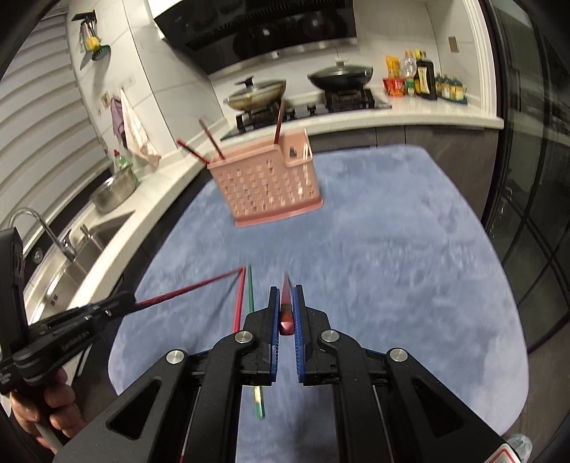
As the camera sees it, how much left or right, up or down, and forward or back does the pink utensil basket at pixel <266, 182> need to travel to get to the red chopstick at pixel <216, 147>? I need it in centimeters. -> Left: 10.1 centimeters, up: 8.0 centimeters, forward: 0.8 centimeters
Suppose the fingers open to 10 centimeters. Is the pink utensil basket at pixel <266, 182> too wide to slip between them? Reply YES or NO. -> YES
